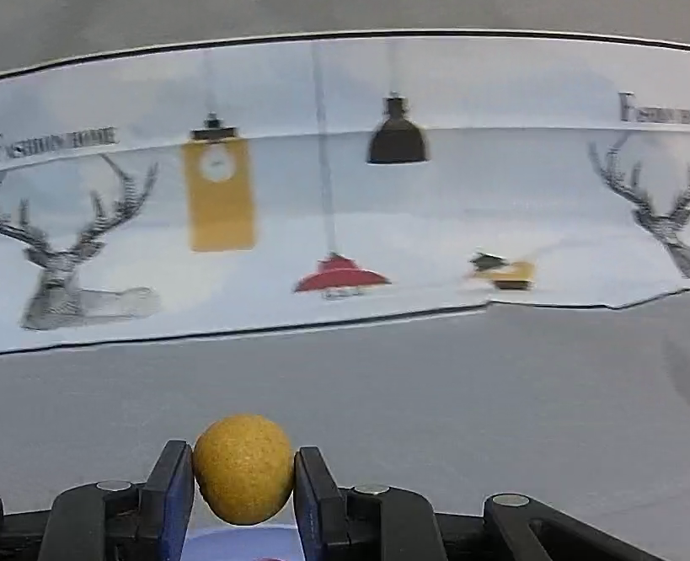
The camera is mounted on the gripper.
Which is nearer to us in this shot, the round yellow fruit located at (244, 478) or the grey cloth located at (588, 405)?
The round yellow fruit
Estimate depth: the point at (683, 40). Give it in m.
Roughly 0.574 m
The point at (587, 67) vs the point at (44, 459): is the first one farther from the camera? Answer yes or no.
Yes
The point at (585, 74) vs the point at (567, 452): is the first one farther from the camera? Answer yes or no.
Yes
